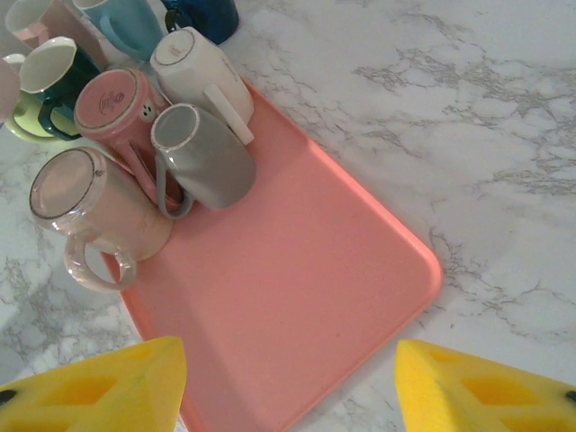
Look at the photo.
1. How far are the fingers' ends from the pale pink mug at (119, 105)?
The Euclidean distance from the gripper fingertips to the pale pink mug at (119, 105) is 33.1 cm.
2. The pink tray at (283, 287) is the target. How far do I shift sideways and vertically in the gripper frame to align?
To center the pink tray at (283, 287) on the tool axis, the gripper moves 0.8 cm to the left and 13.3 cm down.
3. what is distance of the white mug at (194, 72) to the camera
Seen from the camera, the white mug at (194, 72) lies at a depth of 34.7 cm.
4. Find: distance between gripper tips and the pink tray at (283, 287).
The straight-line distance between the gripper tips and the pink tray at (283, 287) is 25.4 cm.
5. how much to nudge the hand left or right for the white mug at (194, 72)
Laterally, the white mug at (194, 72) lies away from the gripper tips by 9.6 cm to the left.
